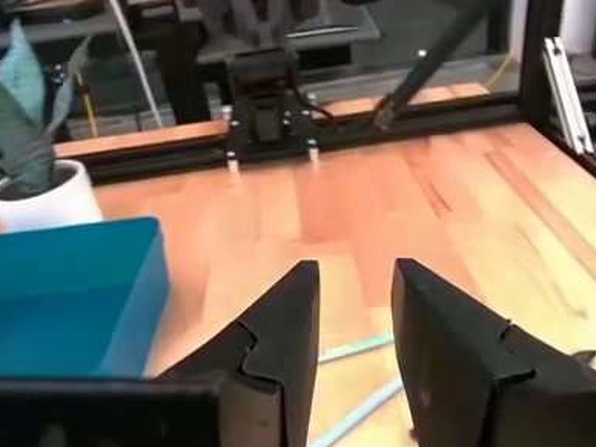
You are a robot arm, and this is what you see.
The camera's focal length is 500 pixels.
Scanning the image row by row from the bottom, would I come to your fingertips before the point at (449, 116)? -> Yes.
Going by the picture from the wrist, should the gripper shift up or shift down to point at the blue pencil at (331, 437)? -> Down.
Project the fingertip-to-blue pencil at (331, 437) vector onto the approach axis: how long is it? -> 15.0 centimeters.
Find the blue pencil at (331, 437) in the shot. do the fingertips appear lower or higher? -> Higher.
